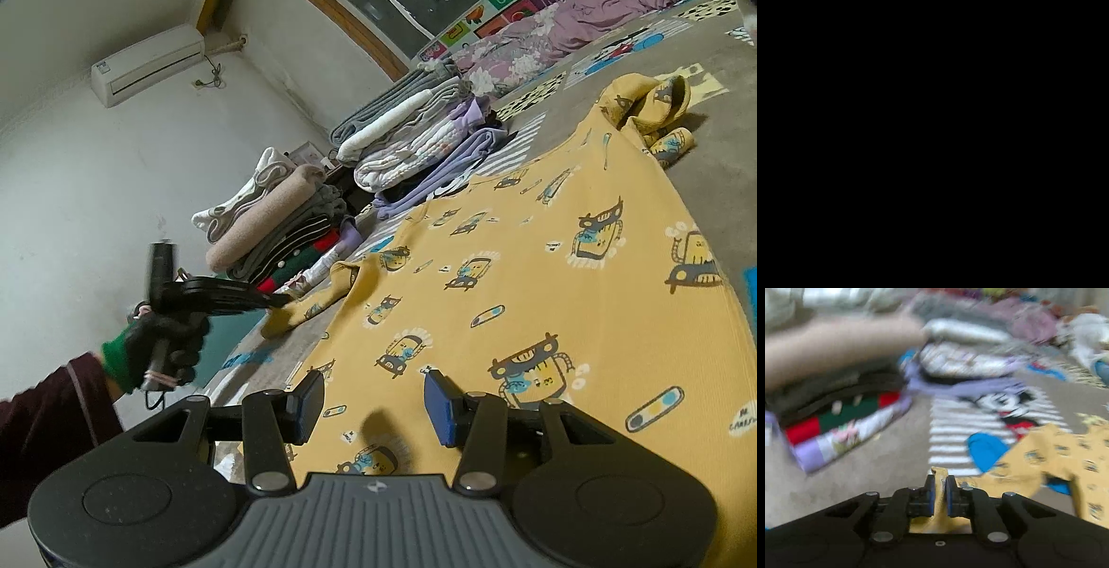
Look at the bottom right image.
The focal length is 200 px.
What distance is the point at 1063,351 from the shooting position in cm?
110.5

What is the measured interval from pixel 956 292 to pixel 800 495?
166.8 cm

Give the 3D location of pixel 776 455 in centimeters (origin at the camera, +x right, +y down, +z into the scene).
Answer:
(-26.5, 4.2, 23.6)

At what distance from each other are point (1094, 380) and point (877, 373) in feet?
3.296

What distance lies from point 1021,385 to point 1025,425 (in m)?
0.145

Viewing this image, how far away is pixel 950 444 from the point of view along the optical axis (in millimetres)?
290

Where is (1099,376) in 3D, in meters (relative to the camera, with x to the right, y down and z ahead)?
(0.881, -0.294, 0.759)

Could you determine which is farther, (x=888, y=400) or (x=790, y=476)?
(x=888, y=400)

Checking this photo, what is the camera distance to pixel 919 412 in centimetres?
35.5

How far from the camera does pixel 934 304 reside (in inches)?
13.37

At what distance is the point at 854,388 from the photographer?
0.242 m

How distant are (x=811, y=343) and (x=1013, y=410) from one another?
37.3 cm

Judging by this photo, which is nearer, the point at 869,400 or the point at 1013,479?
the point at 1013,479

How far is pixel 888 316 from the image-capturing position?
0.733 feet

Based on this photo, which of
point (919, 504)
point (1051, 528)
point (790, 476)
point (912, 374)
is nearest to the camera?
point (1051, 528)

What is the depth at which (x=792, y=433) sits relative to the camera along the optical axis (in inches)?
7.65

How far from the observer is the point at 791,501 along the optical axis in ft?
0.586

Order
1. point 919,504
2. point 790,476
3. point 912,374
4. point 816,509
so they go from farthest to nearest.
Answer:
point 912,374
point 790,476
point 816,509
point 919,504

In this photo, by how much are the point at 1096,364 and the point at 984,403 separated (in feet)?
3.028

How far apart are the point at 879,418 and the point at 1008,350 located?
1.078ft

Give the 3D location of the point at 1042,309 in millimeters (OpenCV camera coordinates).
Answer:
(868, -996, 1224)

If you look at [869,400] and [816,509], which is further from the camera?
[869,400]

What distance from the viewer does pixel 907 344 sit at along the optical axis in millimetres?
242
